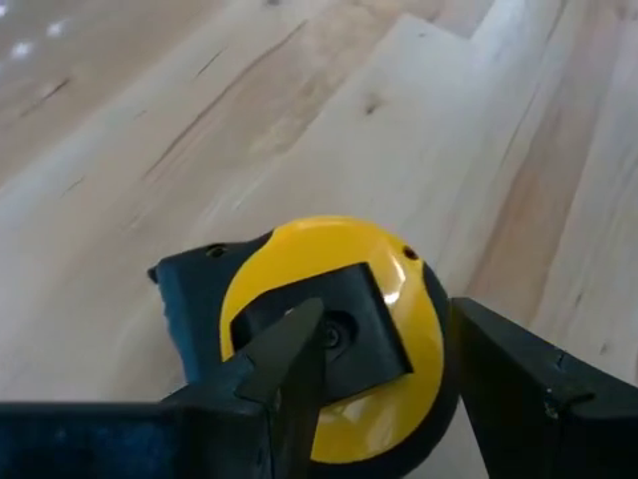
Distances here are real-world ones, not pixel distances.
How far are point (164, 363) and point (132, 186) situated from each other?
79mm

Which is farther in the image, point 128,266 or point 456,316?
point 128,266

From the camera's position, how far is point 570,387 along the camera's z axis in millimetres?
60

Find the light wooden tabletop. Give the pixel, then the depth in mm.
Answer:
(527, 159), 213 mm

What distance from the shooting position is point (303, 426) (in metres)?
0.08

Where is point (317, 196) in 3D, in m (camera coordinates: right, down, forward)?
(0.000, -0.019, 0.194)

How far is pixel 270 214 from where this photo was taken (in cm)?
18.8

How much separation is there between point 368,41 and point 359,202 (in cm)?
11.2

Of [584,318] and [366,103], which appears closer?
[584,318]

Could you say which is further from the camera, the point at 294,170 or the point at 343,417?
the point at 294,170

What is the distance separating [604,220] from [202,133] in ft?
0.65

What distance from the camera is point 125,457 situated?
38 mm

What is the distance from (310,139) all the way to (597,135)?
0.16m

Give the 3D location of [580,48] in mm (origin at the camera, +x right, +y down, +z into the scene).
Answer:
(166, -122, 260)

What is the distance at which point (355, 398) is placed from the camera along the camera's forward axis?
10.4 cm

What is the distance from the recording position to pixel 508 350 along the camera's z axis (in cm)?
7.3

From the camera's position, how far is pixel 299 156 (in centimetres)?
20.4

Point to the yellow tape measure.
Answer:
(324, 326)

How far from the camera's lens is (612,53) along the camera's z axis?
0.851 ft
